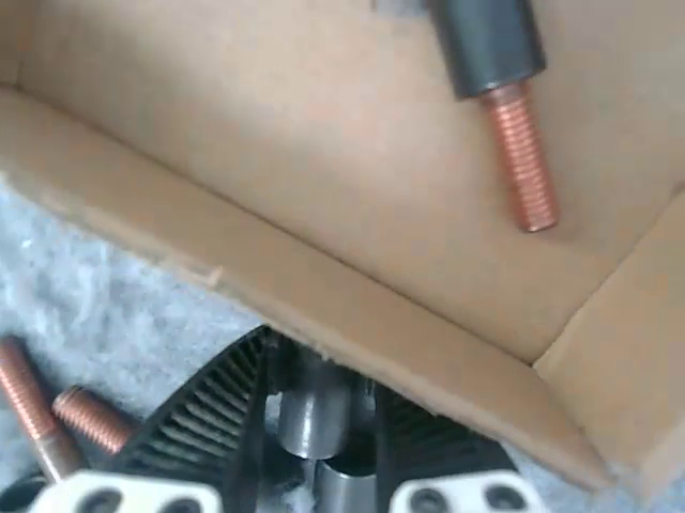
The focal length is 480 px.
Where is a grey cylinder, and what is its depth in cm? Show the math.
Location: (315, 417)
Endpoints: (283, 398), (351, 412)
Span in pixels = √((351 − 283)² + (412 − 398)²) = 69 px
Physical span ≈ 1.6 cm
Distance = focal length × physical span / span in pixels = 480 × 1.6 / 69 = 11.1 cm
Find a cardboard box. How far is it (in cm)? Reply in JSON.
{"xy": [282, 150], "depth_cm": 10.8}
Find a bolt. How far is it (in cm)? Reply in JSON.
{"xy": [56, 449], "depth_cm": 12.5}
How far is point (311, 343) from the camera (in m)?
0.081
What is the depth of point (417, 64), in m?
0.102
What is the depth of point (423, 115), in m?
0.104
